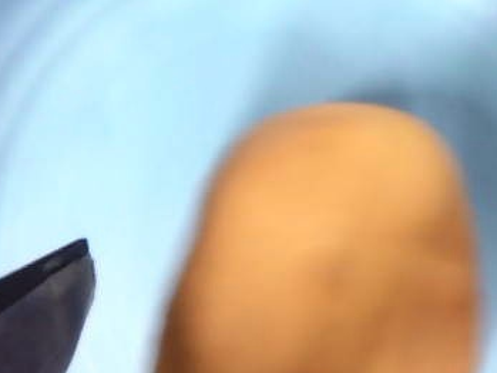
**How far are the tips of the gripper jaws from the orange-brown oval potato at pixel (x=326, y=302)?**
It measures 1.1 inches.

